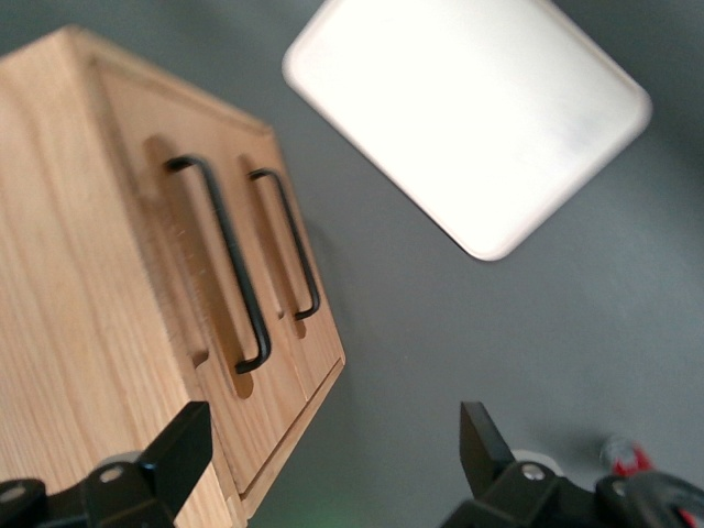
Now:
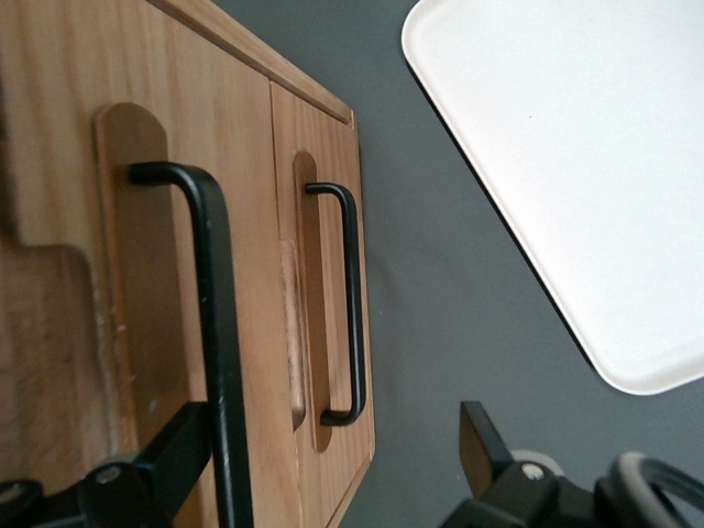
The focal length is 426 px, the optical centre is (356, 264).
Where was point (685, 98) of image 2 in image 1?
[467, 72]
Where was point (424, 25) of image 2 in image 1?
[300, 61]
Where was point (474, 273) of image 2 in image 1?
[377, 214]
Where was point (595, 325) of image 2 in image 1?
[460, 225]
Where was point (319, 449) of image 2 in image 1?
[299, 336]
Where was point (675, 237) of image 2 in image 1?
[488, 156]
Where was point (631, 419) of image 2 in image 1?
[498, 279]
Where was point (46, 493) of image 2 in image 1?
on the gripper
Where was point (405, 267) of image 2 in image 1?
[331, 224]
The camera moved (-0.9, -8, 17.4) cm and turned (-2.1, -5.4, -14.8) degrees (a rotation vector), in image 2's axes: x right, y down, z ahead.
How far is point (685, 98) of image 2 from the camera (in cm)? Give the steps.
In image 1: (467, 72)
Lens distortion: small
Corrected for the turn = (467, 72) rotated by (2.1, 5.4, 14.8) degrees = (563, 88)
Shift in x = 563 − 685 = -122 px
Pixels from centre = 563 − 356 = 207 px
Depth = (focal length × move right − pixels from centre × move ahead) ÷ shift = (426 × (-0.9) − 207 × 17.4) ÷ (-122) = (-383.4 − 3601.8) ÷ (-122) = -3985.2 ÷ (-122) = 32.7 cm
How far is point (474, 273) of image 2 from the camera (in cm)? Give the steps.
In image 1: (377, 214)
Lens distortion: small
Corrected for the turn = (377, 214) rotated by (2.1, 5.4, 14.8) degrees = (432, 210)
Shift in y = 210 − 273 = -63 px
Pixels from centre = 210 − 264 = -54 px
Depth = (focal length × move down − pixels from centre × move ahead) ÷ shift = (426 × (-8) − (-54) × 17.4) ÷ (-63) = (-3408 − (-939.6)) ÷ (-63) = -2468.4 ÷ (-63) = 39.2 cm
